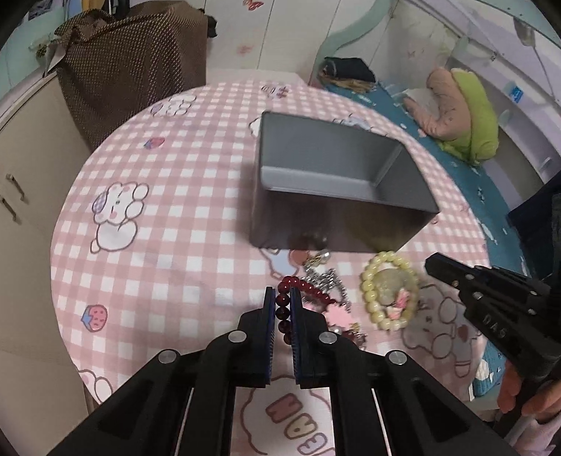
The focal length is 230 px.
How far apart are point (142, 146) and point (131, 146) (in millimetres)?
19

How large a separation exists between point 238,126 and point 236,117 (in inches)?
1.00

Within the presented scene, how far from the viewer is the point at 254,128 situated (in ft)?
0.897

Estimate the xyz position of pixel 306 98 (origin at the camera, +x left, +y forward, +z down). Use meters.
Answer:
(-0.045, 0.359, -0.233)

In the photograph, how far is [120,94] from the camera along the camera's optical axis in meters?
0.548

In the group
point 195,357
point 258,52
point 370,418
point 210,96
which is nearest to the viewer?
point 370,418

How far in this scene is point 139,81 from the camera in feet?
1.731

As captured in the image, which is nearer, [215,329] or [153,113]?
[215,329]

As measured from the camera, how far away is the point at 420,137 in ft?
3.503

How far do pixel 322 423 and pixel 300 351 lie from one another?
103 mm

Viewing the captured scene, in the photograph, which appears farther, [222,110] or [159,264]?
[222,110]

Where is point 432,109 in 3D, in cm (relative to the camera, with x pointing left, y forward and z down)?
(-97.6, 108.3, -78.7)

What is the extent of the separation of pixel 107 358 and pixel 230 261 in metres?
0.127

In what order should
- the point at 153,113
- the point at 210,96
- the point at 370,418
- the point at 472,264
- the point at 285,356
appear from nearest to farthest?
the point at 370,418, the point at 285,356, the point at 472,264, the point at 153,113, the point at 210,96

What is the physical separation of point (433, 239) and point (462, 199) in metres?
0.158

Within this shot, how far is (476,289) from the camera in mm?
110

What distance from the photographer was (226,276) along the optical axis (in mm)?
164

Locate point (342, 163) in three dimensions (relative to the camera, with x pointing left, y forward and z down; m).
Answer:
(-0.065, 0.228, -0.069)

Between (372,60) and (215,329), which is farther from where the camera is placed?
(372,60)

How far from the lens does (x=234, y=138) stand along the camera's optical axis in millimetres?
256

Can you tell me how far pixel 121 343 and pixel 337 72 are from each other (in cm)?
150.2

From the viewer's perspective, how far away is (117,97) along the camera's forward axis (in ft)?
1.824

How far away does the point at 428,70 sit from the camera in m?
1.266
